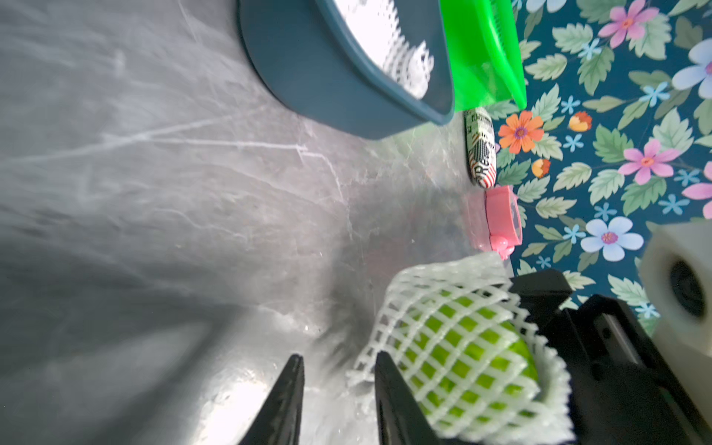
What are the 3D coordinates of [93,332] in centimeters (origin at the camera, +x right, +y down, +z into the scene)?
(-8.3, 3.3, 8.2)

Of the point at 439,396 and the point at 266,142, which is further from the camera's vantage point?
the point at 266,142

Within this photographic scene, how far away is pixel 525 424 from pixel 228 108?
0.184 m

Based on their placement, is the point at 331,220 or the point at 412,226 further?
the point at 412,226

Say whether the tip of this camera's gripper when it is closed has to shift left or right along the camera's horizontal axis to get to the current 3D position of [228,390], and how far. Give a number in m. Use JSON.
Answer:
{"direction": "left", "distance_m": 0.051}

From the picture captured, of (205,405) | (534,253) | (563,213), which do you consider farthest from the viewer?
(534,253)

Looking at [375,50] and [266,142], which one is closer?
[266,142]

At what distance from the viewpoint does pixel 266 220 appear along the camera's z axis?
13.5 cm

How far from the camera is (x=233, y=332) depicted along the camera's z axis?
0.114 m

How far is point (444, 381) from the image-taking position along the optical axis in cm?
10.7

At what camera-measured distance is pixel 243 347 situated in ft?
0.380

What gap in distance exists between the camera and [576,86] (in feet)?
1.696

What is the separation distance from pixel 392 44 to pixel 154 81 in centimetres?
18.1

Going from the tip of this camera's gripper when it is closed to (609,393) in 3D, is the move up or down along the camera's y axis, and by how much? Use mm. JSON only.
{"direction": "down", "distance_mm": 22}

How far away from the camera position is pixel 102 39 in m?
0.095

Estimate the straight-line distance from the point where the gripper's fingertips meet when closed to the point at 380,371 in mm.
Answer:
18

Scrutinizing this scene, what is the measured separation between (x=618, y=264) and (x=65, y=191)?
820 millimetres

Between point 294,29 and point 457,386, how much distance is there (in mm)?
161

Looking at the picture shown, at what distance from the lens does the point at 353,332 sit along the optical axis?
0.559 ft

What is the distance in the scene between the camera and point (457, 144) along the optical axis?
1.381 feet

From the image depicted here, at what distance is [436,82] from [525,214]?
1.851 feet

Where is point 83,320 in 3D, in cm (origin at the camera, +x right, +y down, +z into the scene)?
(-8.5, 3.0, 8.1)

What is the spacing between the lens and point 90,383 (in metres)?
0.080

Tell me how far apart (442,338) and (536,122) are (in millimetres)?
664

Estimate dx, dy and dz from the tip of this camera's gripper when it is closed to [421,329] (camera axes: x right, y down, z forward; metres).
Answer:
(0.036, -0.004, 0.022)

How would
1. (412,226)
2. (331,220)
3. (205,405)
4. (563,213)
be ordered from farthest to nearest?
(563,213) > (412,226) > (331,220) > (205,405)

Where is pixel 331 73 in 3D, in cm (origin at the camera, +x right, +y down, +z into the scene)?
(-0.6, -6.8, 12.0)
